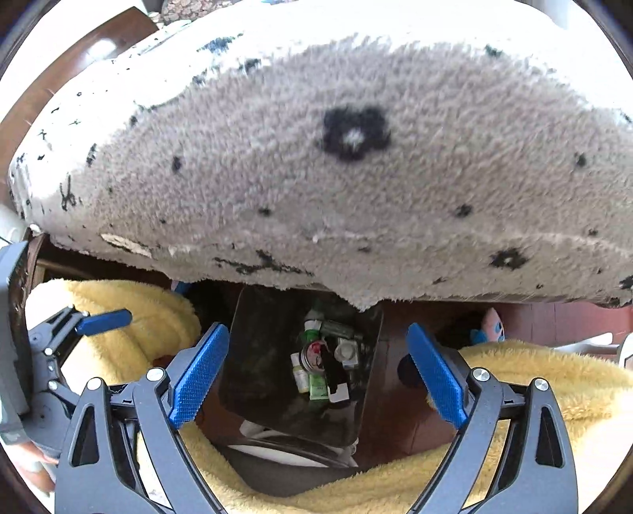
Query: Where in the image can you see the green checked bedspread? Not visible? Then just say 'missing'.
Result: missing
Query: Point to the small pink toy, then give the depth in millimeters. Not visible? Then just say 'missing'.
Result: 493,326, 344 mm
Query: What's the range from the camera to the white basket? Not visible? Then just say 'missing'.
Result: missing
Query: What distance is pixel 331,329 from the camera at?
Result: 474 mm.
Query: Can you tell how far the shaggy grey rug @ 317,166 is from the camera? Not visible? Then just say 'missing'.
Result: 102 mm.
